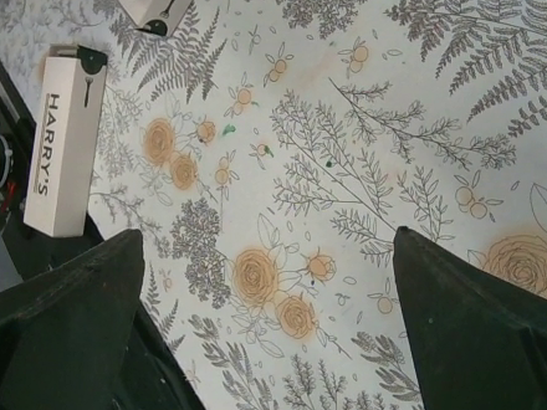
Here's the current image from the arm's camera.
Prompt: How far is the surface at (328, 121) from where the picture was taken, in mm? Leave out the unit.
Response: 307

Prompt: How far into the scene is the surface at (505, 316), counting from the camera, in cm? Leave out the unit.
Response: 8

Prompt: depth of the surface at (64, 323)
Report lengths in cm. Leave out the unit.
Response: 9

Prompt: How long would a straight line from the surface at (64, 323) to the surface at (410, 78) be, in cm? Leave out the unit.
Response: 23

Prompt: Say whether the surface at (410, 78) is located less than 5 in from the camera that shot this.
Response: no

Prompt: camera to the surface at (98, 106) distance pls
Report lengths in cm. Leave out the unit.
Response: 46

